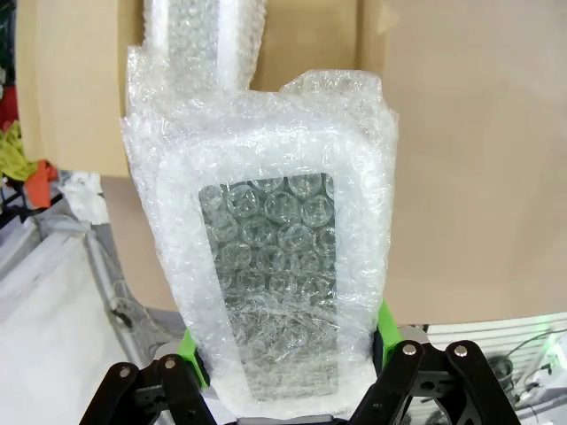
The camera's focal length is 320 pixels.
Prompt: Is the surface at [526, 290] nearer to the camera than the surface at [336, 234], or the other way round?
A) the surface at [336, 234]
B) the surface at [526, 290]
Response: A) the surface at [336, 234]

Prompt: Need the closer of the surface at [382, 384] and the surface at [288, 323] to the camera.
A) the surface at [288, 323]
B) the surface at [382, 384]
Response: B) the surface at [382, 384]

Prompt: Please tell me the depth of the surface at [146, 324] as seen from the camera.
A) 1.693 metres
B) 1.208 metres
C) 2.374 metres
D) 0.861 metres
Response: A) 1.693 metres

